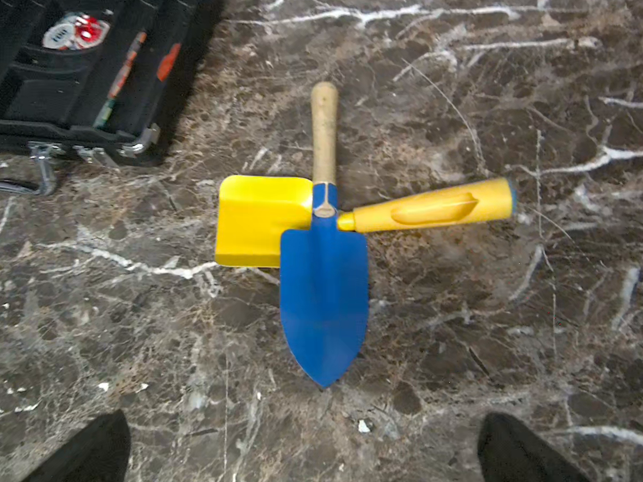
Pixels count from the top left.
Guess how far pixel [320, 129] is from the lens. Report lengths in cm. ~28.1 cm
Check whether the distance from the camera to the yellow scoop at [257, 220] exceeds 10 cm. Yes
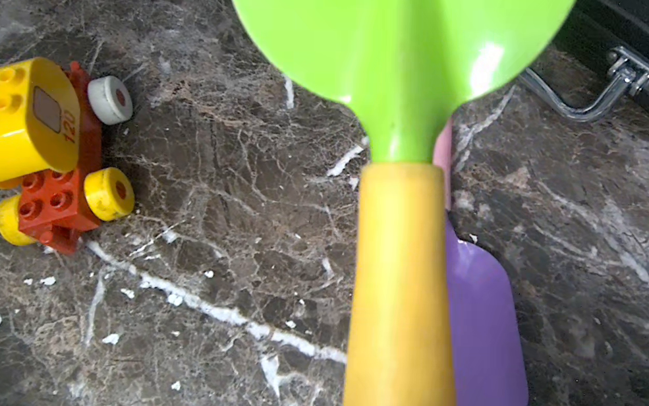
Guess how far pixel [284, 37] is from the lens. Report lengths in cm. ~9.1 cm
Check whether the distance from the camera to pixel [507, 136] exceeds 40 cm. No
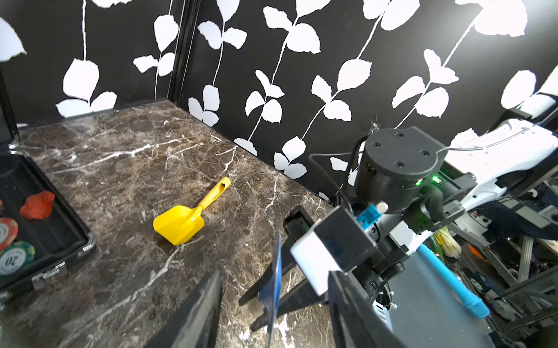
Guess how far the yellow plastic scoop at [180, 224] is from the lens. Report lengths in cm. ~36.2 cm
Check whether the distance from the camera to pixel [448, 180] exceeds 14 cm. Yes
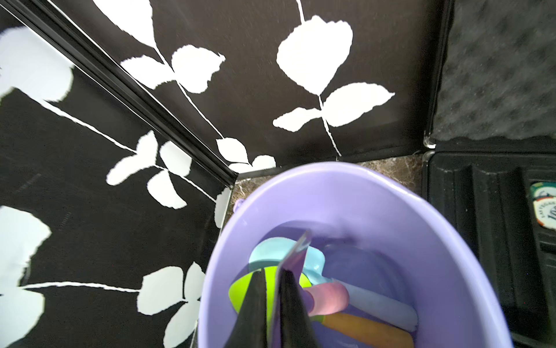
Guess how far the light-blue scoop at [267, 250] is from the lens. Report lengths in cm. ~22.9 cm
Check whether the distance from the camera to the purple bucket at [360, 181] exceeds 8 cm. Yes
